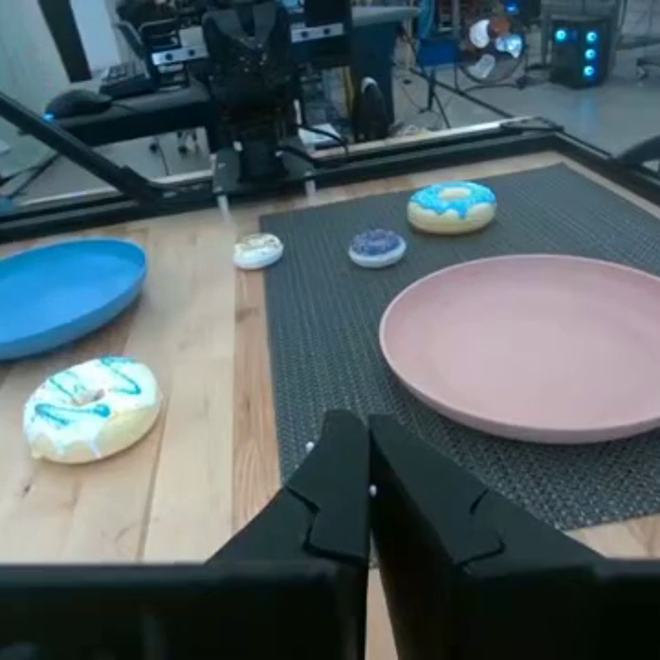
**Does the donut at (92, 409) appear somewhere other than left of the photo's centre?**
No

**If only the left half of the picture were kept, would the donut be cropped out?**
No

